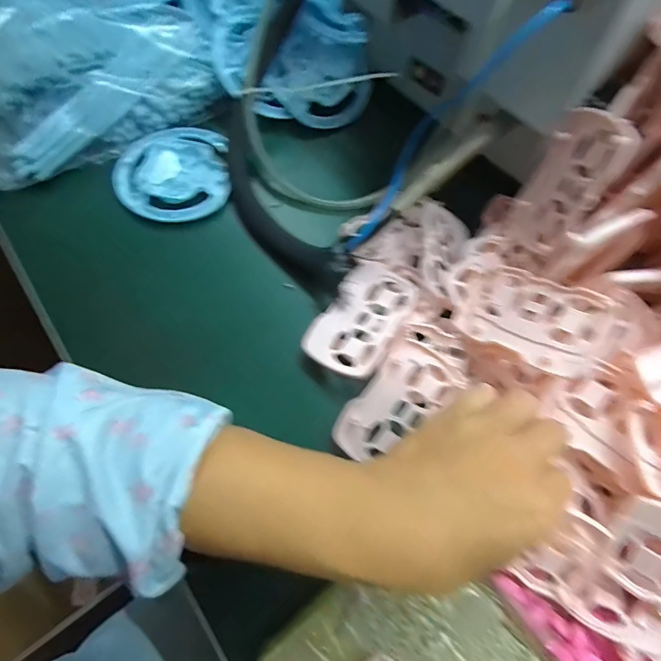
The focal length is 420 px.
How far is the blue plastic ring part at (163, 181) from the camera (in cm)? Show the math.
Edges: (111, 175), (229, 175)
Real size ~ 10.7 cm
Size in the image = 229 - 111 = 118 px
Depth = focal length * real size / size in the image = 420 * 10.7 / 118 = 38.1 cm
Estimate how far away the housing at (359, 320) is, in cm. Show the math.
Edges: (391, 271), (328, 369)
Real size ~ 8.6 cm
Size in the image = sqrt((391 - 328)**2 + (369 - 271)**2) = 117 px
Depth = focal length * real size / size in the image = 420 * 8.6 / 117 = 30.9 cm
